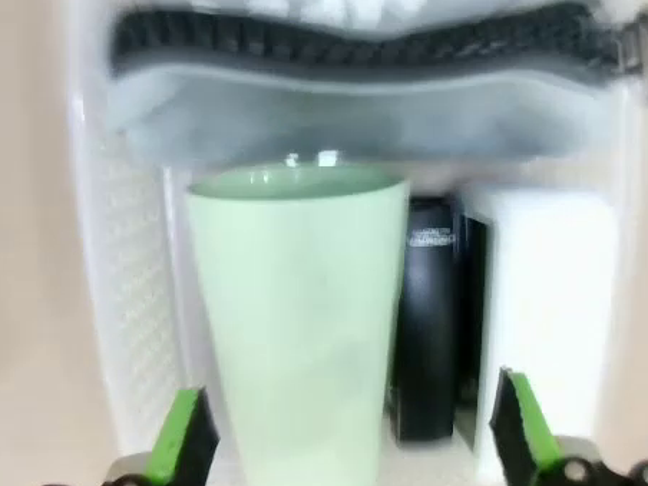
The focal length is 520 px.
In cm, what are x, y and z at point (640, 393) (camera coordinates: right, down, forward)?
(21.8, 10.4, 30.2)

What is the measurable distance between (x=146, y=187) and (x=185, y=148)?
0.058 meters

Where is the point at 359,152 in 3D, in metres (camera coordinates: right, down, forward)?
(0.016, -0.040, 0.226)

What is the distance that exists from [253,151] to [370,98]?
0.195ft

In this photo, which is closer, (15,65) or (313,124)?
(313,124)

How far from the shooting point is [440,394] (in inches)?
9.97

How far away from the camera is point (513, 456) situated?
0.117 m

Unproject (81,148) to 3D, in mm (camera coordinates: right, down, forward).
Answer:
(-138, -54, 270)

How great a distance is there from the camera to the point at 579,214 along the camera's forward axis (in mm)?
212

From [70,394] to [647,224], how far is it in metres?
0.380

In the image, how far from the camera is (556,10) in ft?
0.610

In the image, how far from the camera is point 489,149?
8.67 inches

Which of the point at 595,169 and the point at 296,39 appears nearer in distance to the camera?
the point at 296,39

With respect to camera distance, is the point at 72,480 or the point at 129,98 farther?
the point at 72,480

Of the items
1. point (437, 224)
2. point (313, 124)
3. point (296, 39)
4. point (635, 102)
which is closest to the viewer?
point (296, 39)

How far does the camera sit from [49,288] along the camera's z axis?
280mm

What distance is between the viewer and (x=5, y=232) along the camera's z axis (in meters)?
0.275

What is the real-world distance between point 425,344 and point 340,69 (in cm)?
13.7

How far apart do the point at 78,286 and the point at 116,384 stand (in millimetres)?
65

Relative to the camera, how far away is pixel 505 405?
0.130 metres

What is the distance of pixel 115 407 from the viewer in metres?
0.292

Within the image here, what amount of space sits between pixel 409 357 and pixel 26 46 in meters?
0.281

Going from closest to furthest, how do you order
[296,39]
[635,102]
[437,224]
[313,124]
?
[296,39] → [313,124] → [437,224] → [635,102]
